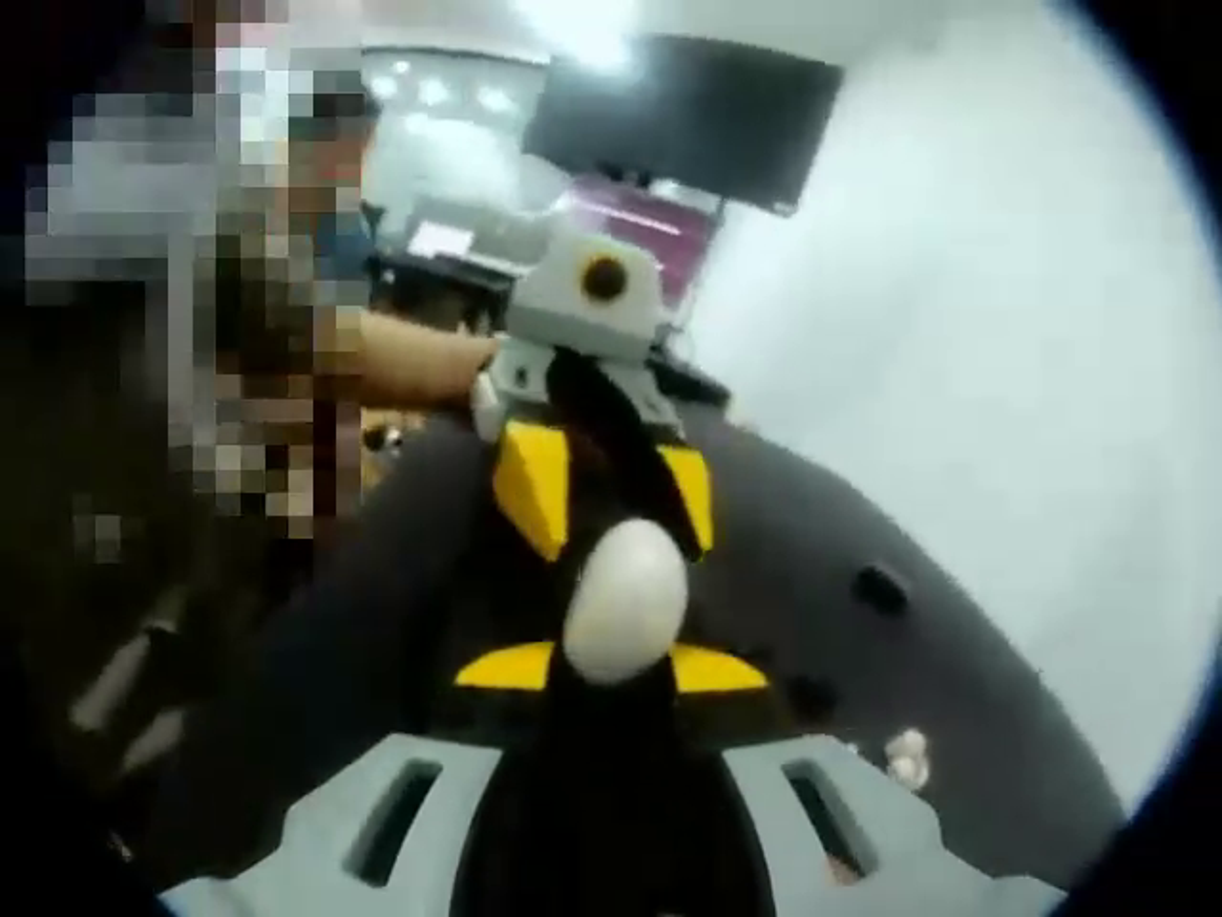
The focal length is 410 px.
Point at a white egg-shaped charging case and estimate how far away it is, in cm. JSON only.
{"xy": [621, 602], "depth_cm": 9.8}
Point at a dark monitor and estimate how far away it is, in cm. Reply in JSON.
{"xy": [676, 125], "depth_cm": 55.5}
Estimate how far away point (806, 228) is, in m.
1.10
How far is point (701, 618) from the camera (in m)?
0.17
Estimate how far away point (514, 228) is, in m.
2.19
